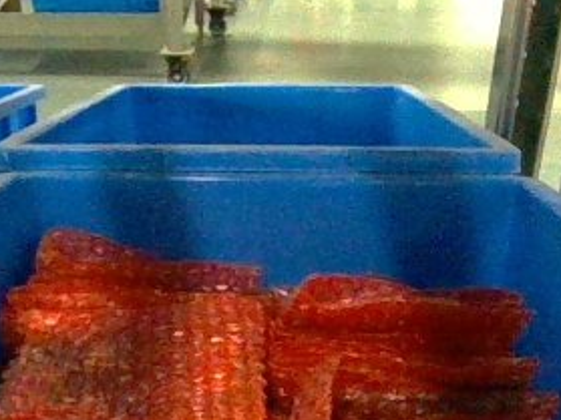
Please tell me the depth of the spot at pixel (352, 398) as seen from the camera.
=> Approximately 41.1 centimeters.
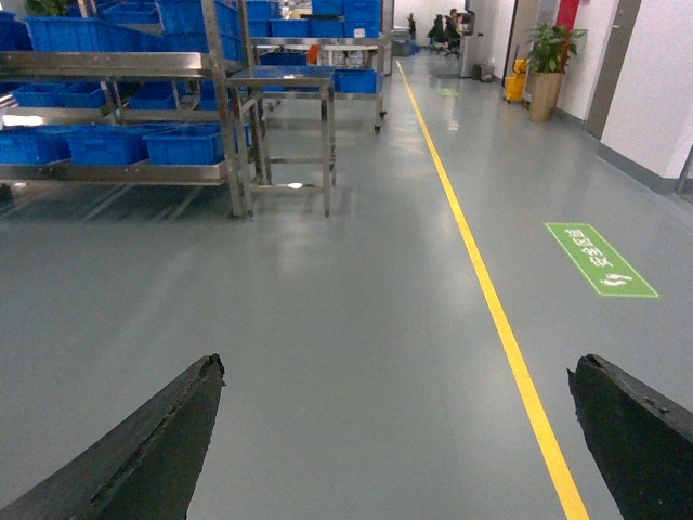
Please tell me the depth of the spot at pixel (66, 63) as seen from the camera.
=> Approximately 204.9 centimeters.
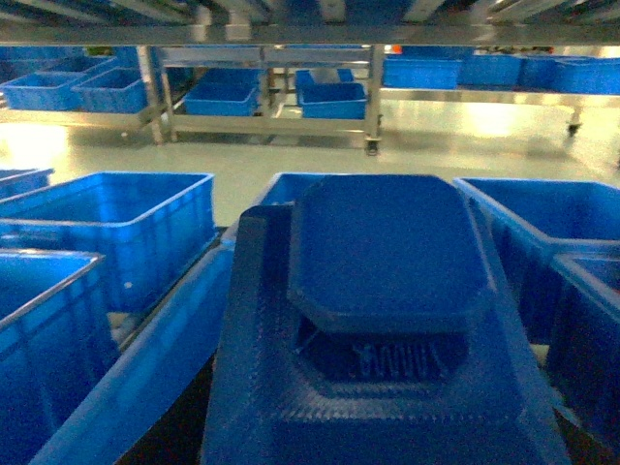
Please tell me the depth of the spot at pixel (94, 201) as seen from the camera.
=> Approximately 96.7 centimeters.
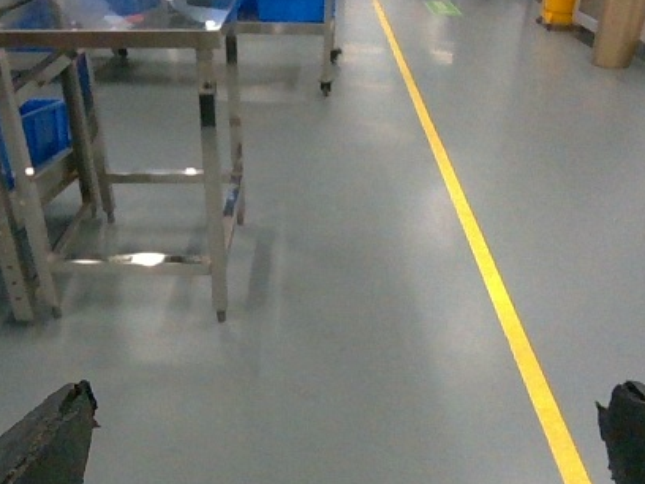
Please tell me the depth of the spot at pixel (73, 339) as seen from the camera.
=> Approximately 164.7 centimeters.
